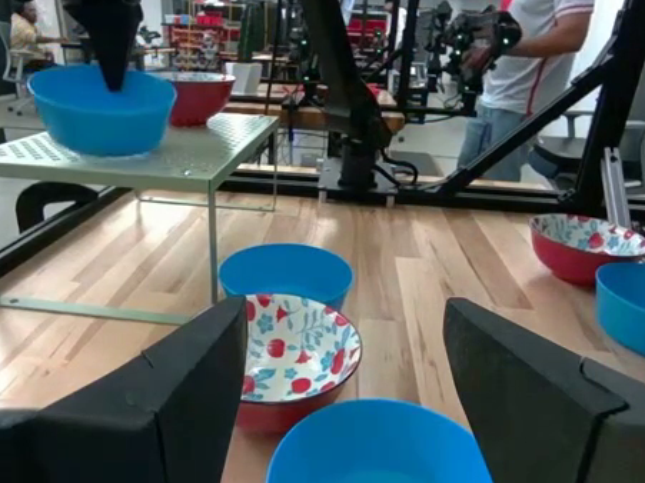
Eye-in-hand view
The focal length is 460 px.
Question: Where along the depth axis is point (535, 376), counting from the camera?
(a) 13.0 cm
(b) 7.2 cm
Answer: (b)

Question: Which is closer: point (315, 33), point (425, 353)?
(a) point (315, 33)
(b) point (425, 353)
Answer: (b)

Question: How far from the camera would you say point (236, 442) is?
(a) 102.0 cm
(b) 29.6 cm
(c) 54.9 cm
Answer: (b)

Question: How far into the scene is point (607, 257), counting from the camera?
(a) 171.0 cm
(b) 47.9 cm
(c) 90.5 cm
(d) 25.4 cm
Answer: (b)

